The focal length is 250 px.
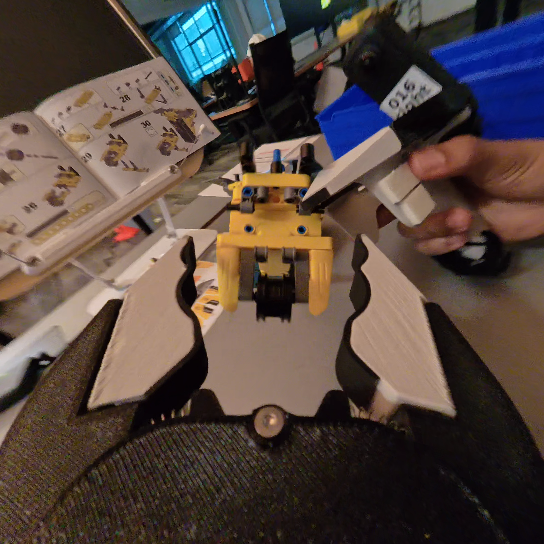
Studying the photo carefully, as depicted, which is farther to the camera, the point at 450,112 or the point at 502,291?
the point at 502,291

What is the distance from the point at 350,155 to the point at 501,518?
14.4cm

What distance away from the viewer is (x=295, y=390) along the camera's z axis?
21.4cm

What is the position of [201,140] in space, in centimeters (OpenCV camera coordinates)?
(-10.6, -19.8, 37.4)

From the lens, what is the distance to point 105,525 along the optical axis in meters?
0.04

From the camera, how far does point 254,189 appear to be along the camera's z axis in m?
0.14

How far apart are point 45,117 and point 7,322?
3193 mm

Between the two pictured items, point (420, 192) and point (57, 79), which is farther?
point (57, 79)

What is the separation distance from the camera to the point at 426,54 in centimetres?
18.5

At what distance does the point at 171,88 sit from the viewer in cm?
35.4

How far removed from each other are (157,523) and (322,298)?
11.9 cm

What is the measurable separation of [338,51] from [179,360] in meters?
5.42

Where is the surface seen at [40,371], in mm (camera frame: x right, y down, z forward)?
(-332, 142, 375)

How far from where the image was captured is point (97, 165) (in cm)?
30.8

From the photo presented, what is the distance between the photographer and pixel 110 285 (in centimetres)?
43.2

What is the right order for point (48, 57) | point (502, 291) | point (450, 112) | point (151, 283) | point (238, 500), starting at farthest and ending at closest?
1. point (48, 57)
2. point (502, 291)
3. point (450, 112)
4. point (151, 283)
5. point (238, 500)

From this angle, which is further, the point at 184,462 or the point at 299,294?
the point at 299,294

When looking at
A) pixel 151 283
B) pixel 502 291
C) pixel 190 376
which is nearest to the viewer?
pixel 190 376

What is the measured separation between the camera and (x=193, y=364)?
0.07m

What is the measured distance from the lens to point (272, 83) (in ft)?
5.96

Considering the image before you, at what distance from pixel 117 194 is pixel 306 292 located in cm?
29.7

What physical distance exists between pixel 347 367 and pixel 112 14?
502mm

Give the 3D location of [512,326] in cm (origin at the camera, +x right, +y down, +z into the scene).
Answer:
(17.4, 3.9, 18.5)
